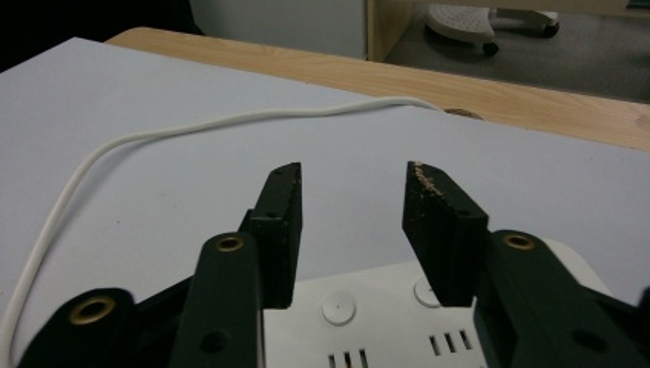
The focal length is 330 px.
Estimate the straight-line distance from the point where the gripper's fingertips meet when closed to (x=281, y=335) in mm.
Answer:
71

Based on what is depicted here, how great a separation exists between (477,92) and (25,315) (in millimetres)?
401

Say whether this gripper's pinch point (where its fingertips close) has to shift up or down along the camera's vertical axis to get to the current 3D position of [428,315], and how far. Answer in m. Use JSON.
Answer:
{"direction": "down", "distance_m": 0.050}

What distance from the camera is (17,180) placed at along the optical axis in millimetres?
287

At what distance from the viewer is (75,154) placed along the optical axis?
0.998 feet

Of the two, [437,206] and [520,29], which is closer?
[437,206]

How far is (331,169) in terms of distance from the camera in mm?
257

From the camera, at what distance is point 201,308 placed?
0.056m

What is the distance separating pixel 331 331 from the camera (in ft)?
0.464

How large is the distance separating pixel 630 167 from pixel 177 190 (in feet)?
1.074

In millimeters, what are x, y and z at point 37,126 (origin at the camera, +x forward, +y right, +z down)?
(346, -300, -60)

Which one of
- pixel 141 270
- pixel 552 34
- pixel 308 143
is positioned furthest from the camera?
pixel 552 34

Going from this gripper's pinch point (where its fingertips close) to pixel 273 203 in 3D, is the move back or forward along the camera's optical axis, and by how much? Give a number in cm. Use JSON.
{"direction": "back", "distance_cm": 2.8}

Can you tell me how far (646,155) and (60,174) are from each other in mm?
461

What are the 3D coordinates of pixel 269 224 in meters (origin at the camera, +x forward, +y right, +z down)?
(0.077, -0.013, 0.009)

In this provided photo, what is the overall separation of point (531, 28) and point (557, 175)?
1903mm

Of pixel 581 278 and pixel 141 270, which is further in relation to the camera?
pixel 141 270

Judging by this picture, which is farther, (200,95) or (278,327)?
(200,95)

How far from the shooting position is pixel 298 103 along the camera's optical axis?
322 millimetres

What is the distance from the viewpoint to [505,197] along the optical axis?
22.2 centimetres

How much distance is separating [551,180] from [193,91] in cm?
34.2

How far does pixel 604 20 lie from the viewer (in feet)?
5.545

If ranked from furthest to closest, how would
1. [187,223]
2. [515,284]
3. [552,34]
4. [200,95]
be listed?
[552,34]
[200,95]
[187,223]
[515,284]

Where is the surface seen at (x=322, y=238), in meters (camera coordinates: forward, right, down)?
(0.214, -0.001, 0.035)

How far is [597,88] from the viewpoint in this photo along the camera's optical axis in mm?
1303

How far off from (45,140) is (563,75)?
5.594ft

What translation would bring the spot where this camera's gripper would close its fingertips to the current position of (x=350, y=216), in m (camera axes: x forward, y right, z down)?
(0.111, 0.008, 0.016)
